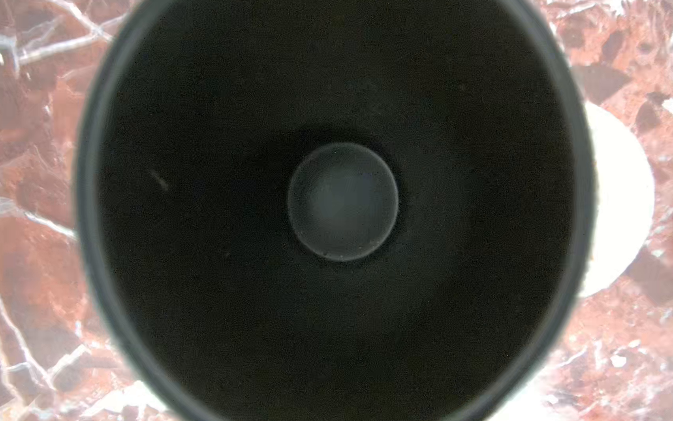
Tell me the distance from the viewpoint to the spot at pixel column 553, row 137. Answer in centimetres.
The depth is 4.7 cm.

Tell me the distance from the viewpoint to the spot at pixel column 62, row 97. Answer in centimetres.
The depth is 16.4 cm.

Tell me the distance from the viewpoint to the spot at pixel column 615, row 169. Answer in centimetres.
The depth is 14.0 cm.

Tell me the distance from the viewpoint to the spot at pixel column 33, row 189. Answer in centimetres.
The depth is 16.5 cm.

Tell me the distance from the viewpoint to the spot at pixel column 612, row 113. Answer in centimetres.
The depth is 14.7 cm.

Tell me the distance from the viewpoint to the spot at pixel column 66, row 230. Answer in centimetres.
The depth is 16.3 cm.

